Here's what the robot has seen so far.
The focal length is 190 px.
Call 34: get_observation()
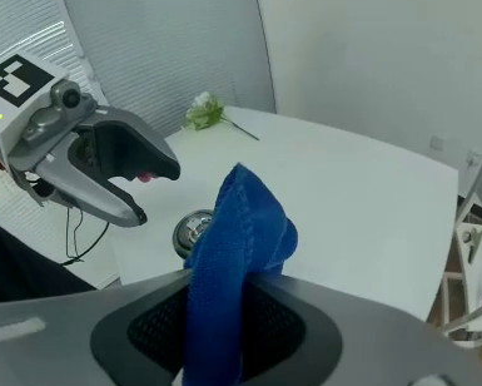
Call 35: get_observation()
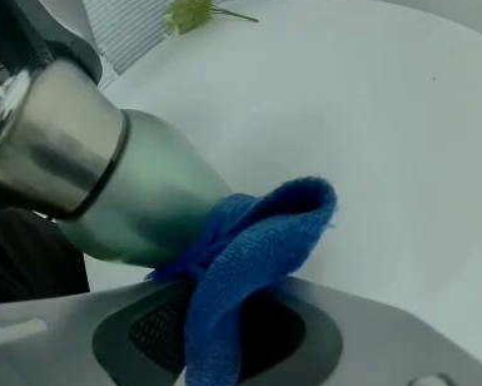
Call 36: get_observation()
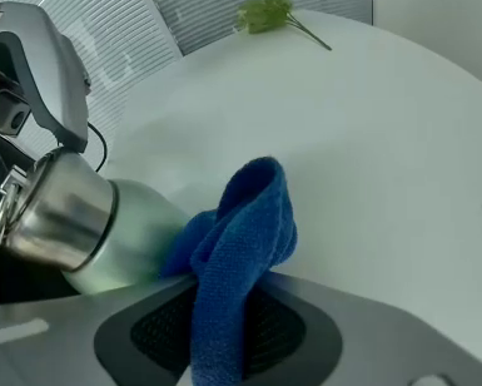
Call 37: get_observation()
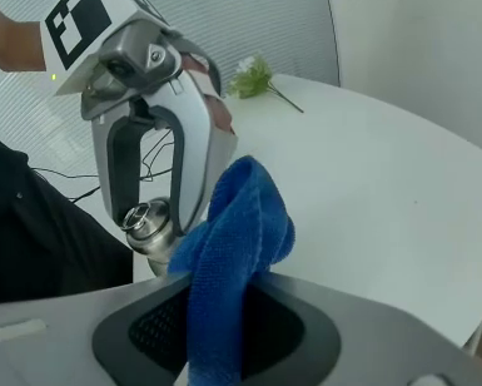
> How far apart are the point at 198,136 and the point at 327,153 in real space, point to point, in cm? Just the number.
26.2
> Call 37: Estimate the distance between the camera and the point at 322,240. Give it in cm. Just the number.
21.6
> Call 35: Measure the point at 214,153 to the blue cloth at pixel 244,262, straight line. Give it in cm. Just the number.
12.4
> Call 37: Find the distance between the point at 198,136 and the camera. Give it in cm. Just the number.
10.8
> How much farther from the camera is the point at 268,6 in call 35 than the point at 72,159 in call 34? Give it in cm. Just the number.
18.2
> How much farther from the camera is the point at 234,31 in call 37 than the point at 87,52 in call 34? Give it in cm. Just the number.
18.5
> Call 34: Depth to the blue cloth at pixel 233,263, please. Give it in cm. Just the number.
8.3
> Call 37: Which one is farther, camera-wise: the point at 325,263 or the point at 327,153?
point at 327,153
